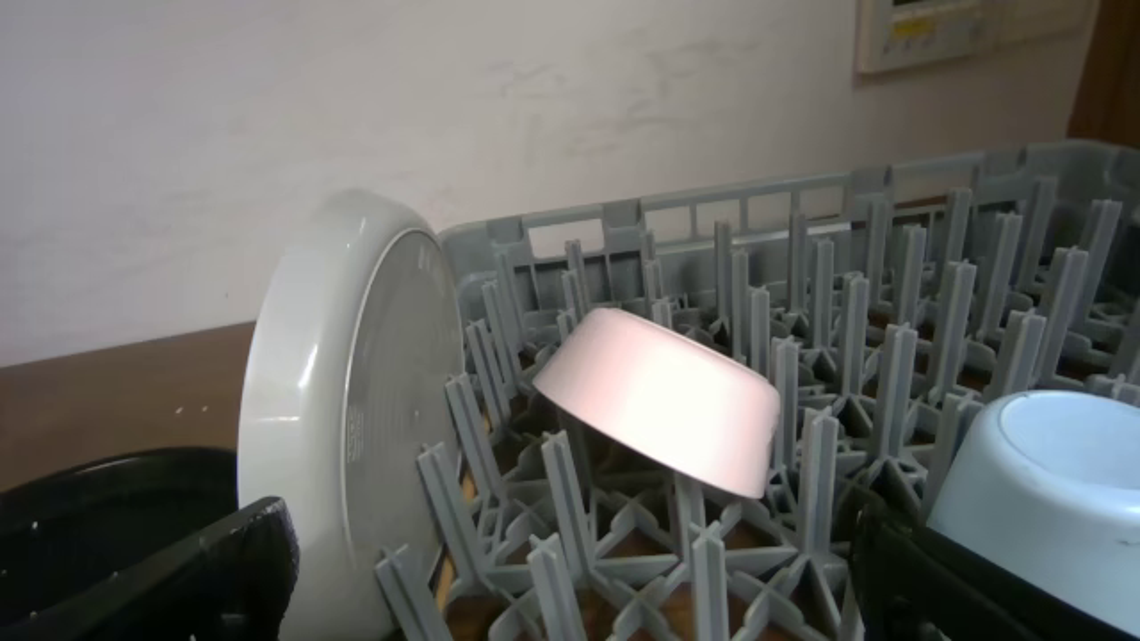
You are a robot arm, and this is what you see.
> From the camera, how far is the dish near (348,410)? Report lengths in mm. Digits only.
201
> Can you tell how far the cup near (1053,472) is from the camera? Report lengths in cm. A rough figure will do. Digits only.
16
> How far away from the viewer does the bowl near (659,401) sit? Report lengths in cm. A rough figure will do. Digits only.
24
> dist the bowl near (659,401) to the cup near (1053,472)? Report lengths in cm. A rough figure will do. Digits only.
12
